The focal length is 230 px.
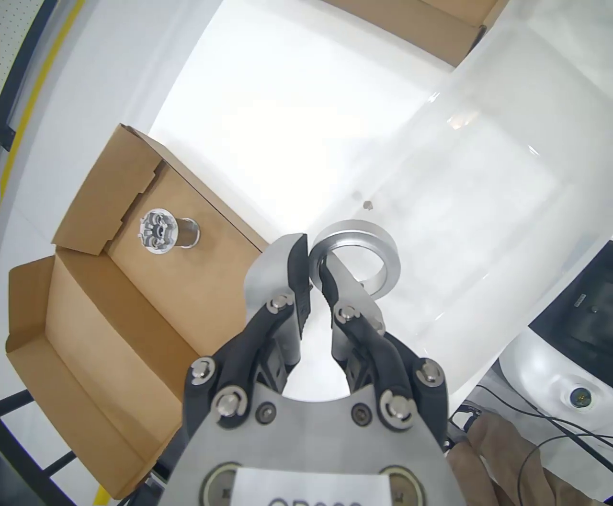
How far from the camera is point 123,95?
3.080ft

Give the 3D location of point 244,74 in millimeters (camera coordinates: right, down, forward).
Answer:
(-78, -250, 310)

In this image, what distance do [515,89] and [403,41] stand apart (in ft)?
0.486

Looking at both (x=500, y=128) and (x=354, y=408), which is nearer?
(x=354, y=408)

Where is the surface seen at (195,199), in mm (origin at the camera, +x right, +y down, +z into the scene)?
(-153, -81, 334)

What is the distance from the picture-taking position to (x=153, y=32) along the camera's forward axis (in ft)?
2.904

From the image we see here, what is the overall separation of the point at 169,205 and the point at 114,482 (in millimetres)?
436

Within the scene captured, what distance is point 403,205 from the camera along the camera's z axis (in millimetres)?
284

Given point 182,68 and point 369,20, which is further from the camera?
point 182,68

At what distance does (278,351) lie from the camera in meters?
0.092

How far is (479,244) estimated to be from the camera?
0.888ft

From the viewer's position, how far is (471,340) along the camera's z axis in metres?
0.279

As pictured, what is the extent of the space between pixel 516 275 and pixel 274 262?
314mm

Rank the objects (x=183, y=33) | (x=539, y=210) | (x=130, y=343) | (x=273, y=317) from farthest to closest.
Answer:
(x=183, y=33)
(x=130, y=343)
(x=539, y=210)
(x=273, y=317)

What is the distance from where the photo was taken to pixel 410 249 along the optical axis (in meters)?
0.286

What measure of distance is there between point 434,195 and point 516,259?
0.412 ft

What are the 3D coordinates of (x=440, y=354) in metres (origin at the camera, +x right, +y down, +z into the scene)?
(0.180, 0.128, 0.287)

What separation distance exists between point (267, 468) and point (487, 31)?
44.7 cm

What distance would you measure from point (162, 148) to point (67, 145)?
123.4cm

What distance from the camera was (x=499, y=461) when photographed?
1.933 feet

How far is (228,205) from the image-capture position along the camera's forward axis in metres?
0.325

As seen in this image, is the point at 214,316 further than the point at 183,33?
No

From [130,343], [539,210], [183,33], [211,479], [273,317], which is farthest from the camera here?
[183,33]
